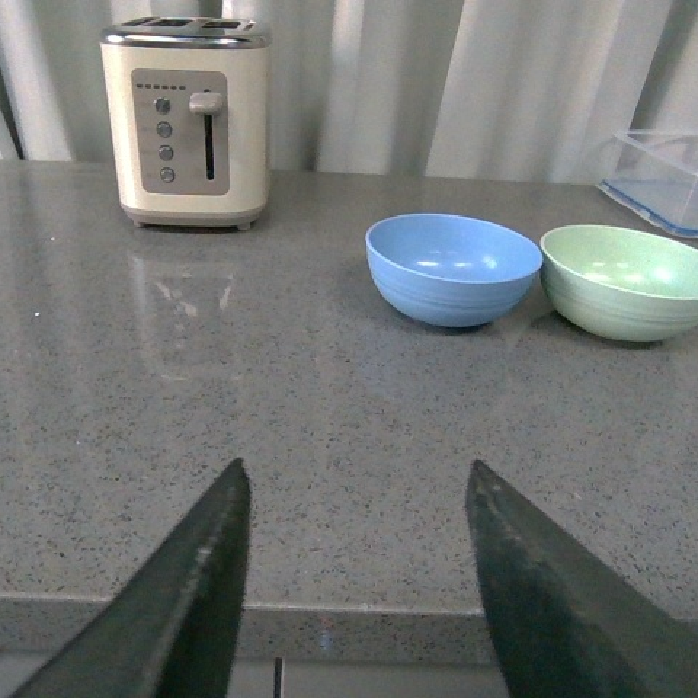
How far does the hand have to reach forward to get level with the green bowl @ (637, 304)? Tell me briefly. 27.4cm more.
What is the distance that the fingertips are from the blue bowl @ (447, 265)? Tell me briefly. It's 42.4cm.
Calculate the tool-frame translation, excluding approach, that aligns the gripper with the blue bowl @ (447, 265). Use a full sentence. It's 12.1cm to the right and 11.0cm down in the gripper's frame.
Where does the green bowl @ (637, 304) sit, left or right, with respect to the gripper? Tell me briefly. I'm going with right.
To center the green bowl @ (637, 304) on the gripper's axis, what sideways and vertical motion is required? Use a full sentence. It's 22.0cm to the right and 9.3cm down in the gripper's frame.
